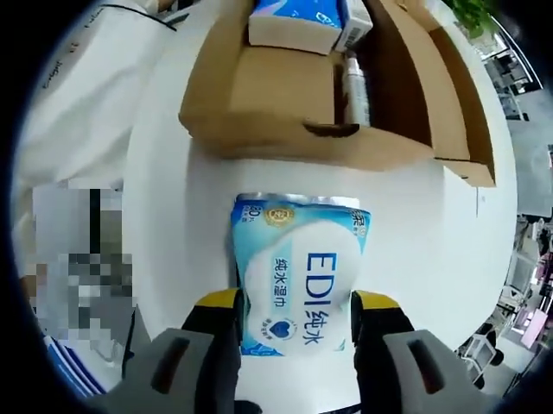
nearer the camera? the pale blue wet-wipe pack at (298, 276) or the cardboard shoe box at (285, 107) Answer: the pale blue wet-wipe pack
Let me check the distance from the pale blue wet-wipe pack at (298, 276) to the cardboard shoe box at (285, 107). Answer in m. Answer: approx. 0.154m
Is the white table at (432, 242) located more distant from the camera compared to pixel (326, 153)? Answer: yes
